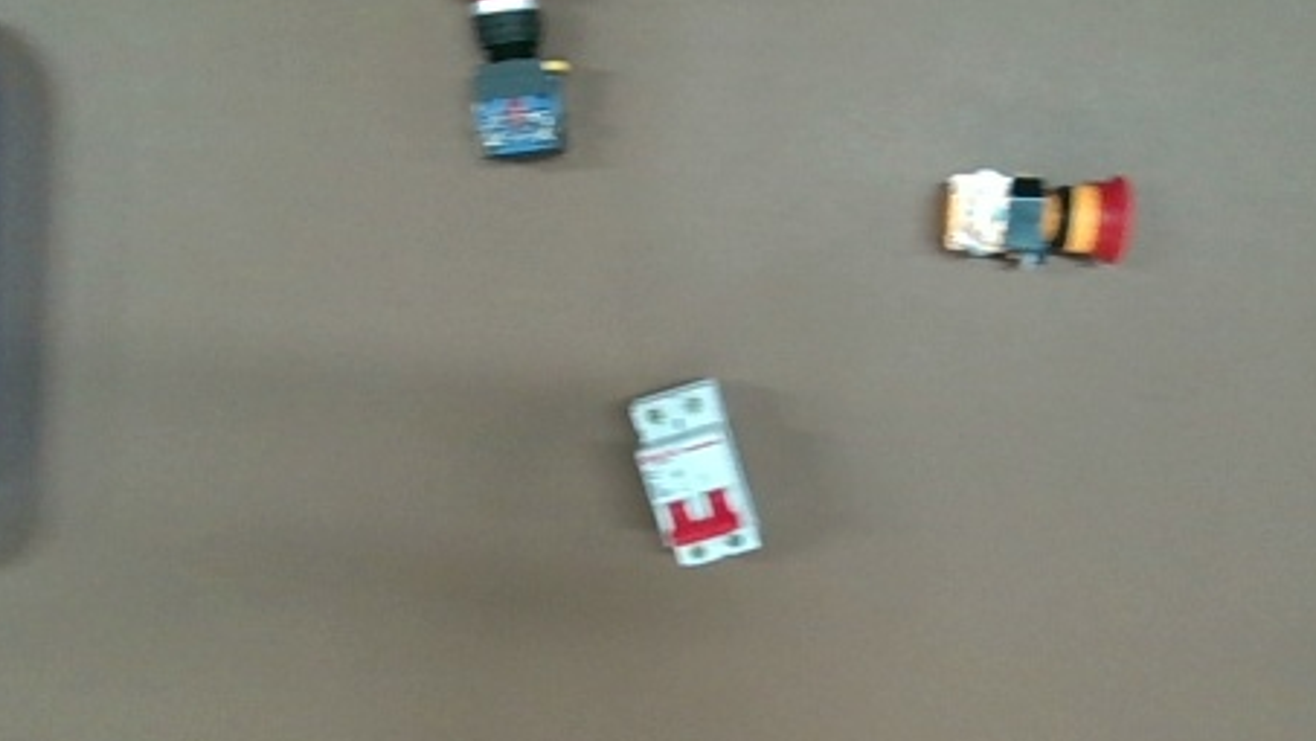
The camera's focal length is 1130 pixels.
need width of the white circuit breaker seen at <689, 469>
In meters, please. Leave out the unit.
0.042

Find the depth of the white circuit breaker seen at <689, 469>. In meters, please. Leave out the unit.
0.475

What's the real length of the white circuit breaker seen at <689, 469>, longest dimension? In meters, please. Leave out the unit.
0.078

